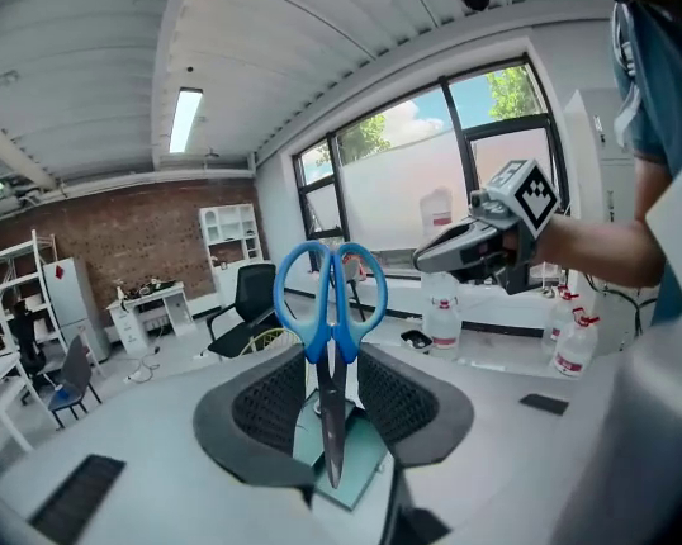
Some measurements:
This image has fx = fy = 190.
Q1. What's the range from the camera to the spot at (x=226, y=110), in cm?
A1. 176.9cm.

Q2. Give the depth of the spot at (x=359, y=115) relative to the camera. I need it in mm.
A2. 2201mm.

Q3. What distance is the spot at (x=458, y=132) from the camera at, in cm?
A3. 156.8cm.

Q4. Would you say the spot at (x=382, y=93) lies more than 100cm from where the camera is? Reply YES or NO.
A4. YES.

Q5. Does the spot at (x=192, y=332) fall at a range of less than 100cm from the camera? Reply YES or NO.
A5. NO.

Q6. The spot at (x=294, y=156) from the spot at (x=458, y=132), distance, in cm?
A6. 286.0cm.

